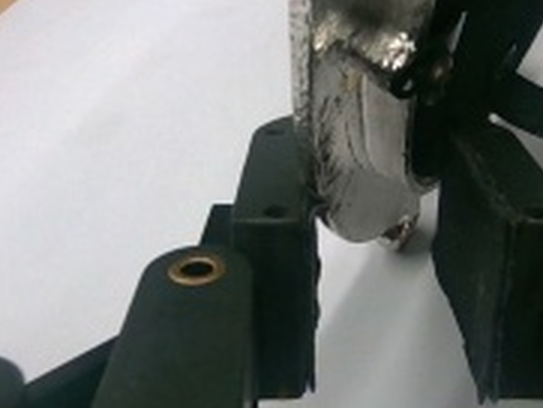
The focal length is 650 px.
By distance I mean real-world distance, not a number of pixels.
The estimated distance from the spot at column 268, row 28 to the spot at column 382, row 328 is 134 millimetres.
The estimated distance from the spot at column 436, row 397 to the spot at column 301, row 259 is 63 millimetres.
The estimated distance from the spot at column 142, row 193 to the spot at column 124, row 178 is 12 millimetres.
The picture puts the spot at column 124, row 178 at a depth of 216 millimetres.
